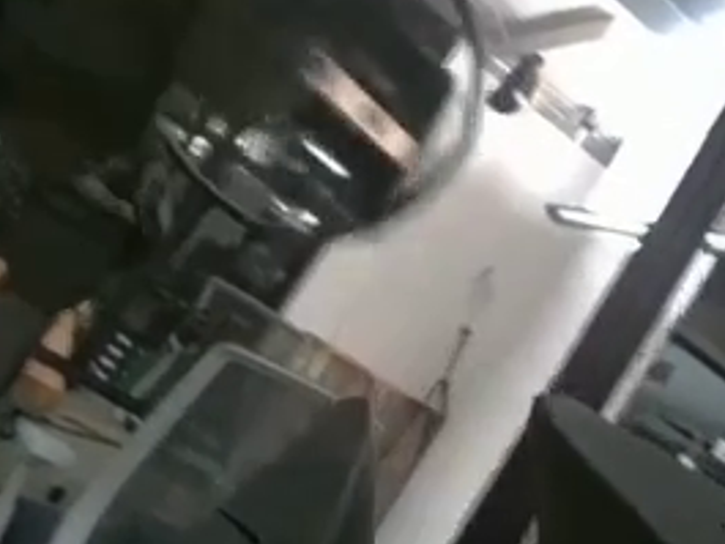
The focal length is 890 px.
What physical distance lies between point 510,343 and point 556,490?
5012 millimetres

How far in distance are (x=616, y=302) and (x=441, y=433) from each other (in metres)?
4.36

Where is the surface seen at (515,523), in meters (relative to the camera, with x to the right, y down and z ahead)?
(0.111, 0.182, 0.638)

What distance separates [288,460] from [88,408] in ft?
6.57

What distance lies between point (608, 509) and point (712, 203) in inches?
24.89

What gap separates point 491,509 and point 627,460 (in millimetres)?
577

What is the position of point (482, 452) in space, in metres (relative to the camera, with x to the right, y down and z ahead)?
(0.664, 0.988, 4.853)

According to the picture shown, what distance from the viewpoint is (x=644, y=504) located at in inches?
2.94

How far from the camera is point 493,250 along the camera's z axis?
505.6 centimetres

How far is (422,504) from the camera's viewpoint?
15.833ft

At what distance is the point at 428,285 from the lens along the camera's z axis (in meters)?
5.02

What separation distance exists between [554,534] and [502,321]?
501.5cm

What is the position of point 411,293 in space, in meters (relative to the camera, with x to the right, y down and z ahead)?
(0.283, 0.122, 5.006)

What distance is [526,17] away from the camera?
4.84 metres

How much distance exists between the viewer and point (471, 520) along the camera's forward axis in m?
0.64

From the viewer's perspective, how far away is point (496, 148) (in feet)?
16.77

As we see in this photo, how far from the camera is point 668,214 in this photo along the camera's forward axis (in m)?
0.66

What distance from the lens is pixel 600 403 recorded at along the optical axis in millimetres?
644
